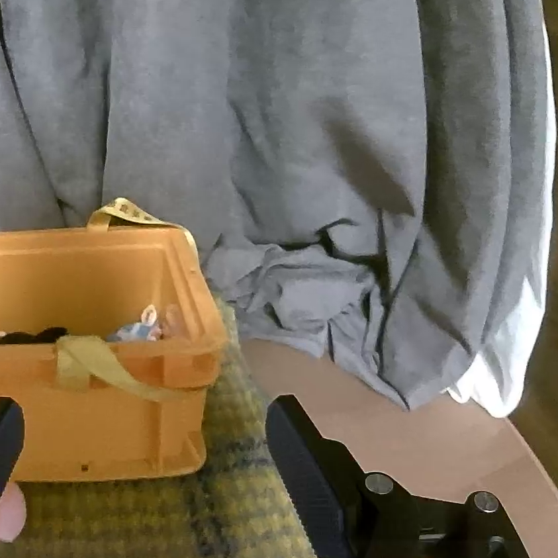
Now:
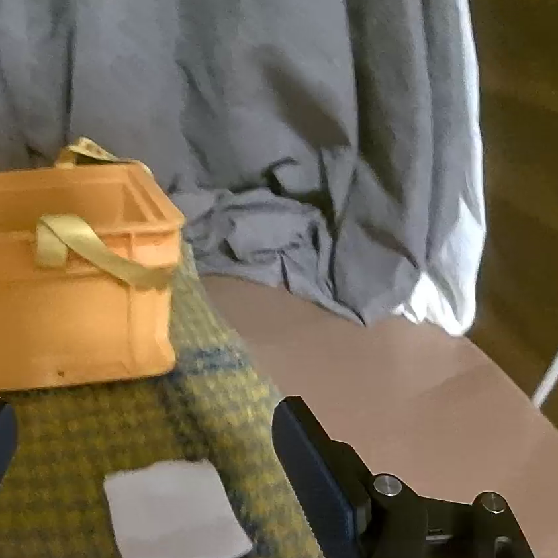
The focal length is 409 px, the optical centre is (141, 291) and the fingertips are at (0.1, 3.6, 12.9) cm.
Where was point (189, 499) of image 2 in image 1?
out of view
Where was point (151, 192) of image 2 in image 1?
[188, 271]
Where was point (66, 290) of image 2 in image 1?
[90, 400]
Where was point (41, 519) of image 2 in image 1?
out of view
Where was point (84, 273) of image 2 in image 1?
[109, 389]
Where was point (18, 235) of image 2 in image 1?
[38, 354]
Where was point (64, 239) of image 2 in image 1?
[86, 365]
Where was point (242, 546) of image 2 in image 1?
out of view
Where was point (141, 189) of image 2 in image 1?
[178, 264]
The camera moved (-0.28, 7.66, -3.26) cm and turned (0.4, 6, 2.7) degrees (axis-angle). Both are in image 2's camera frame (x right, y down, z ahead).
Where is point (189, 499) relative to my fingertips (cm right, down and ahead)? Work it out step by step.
Same point in image 1: out of view, so can't triangulate
Depth by eye ≈ 22.8 cm
Right of the camera ≈ 2.9 cm
Down from the camera ≈ 12.9 cm
From the fingertips = (right, down, depth) − fingertips = (2.9, 12.9, 22.8) − (0.1, 3.6, 12.9) = (2.8, 9.3, 9.9) cm
Between the fingers? no
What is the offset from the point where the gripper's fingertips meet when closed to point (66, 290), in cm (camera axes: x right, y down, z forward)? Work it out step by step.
Same point in image 1: (90, 400)
Lens distortion: small
Corrected for the turn = (90, 400) rotated by (-0.4, -6, -2.7) degrees = (51, 408)
Parallax in y = 408 − 290 = 118 px
Pixels from centre = 408 − 291 = 117 px
Depth = (focal length × move down − pixels from centre × move ahead) / parallax = (409 × 7.66 − 117 × (-3.26)) / 118 = (3132.94 − (-381.42)) / 118 = 3514.36 / 118 = 29.8 cm
Right of the camera = (x − centre x) × depth / focal length = (66 − 141) × 29.8 / 409 = -5.5 cm
Down from the camera = (y − centre y) × depth / focal length = (290 − 291) × 29.8 / 409 = -0.1 cm
From the fingertips = (right, down, depth) − fingertips = (-5.5, -0.1, 29.8) − (0.1, 3.6, 12.9) = (-5.6, -3.7, 16.9) cm
Between the fingers? no
